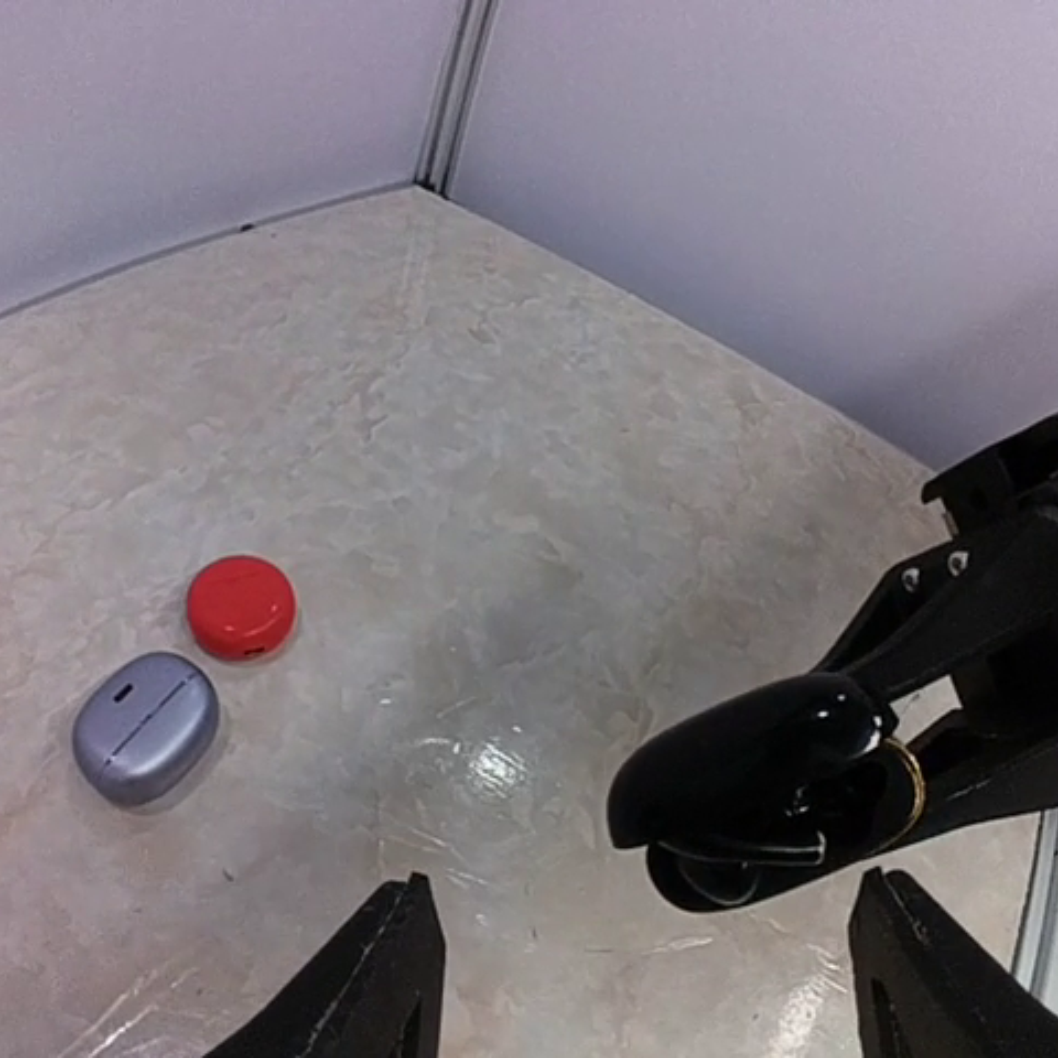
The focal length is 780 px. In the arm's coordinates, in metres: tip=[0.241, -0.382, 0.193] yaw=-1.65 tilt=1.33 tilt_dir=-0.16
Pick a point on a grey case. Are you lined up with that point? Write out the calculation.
Grey case: pixel (144, 728)
Going straight down, the gripper lands: below the picture
Gap right in the picture: about -0.137 m
Gap up in the picture: about 0.095 m
Picture right, in the arm's axes = (cos(yaw), sin(yaw)) = (cos(-1.65), sin(-1.65)) = (-0.079, -0.997)
Picture up, in the arm's axes = (-sin(yaw), cos(yaw)) = (0.997, -0.079)
Move = gap right * picture right + gap up * picture up = -0.137 * (-0.079, -0.997) + 0.095 * (0.997, -0.079) = (0.106, 0.129) m
New position = tip + move = (0.241, -0.382) + (0.106, 0.129) = (0.347, -0.253) m
Length of the move = sqrt(0.106^2 + 0.129^2) = 0.167 m
Lined up (within 0.02 m)? 0.167 >= 0.02, so no
